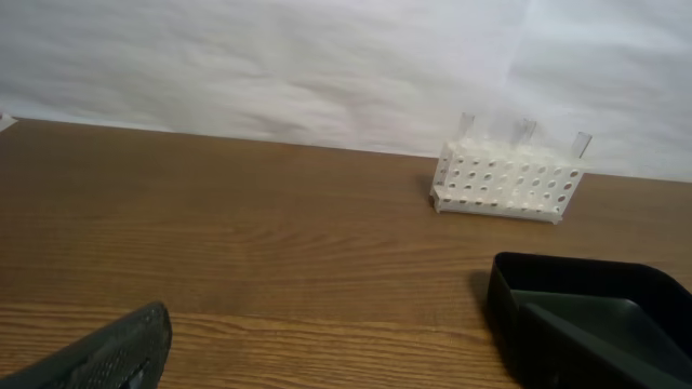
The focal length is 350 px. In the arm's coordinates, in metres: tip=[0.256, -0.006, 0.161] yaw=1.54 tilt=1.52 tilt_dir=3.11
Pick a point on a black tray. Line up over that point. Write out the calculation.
Black tray: pixel (591, 317)
Where the gripper would land: below the picture
Offset right in the picture ~ 0.263 m
Offset up in the picture ~ 0.180 m
Picture right, in the arm's axes = (cos(yaw), sin(yaw)) = (cos(1.54), sin(1.54)) = (0.031, 1.000)
Picture up, in the arm's axes = (-sin(yaw), cos(yaw)) = (-1.000, 0.031)
Move = offset right * picture right + offset up * picture up = 0.263 * (0.031, 1.000) + 0.180 * (-1.000, 0.031) = (-0.172, 0.269) m
Target = tip + move = (0.256, -0.006) + (-0.172, 0.269) = (0.084, 0.263) m
Length of the move = sqrt((-0.172)**2 + 0.269**2) = 0.319 m
Lined up to begin with (within 0.02 m)? 0.319 >= 0.02, so no
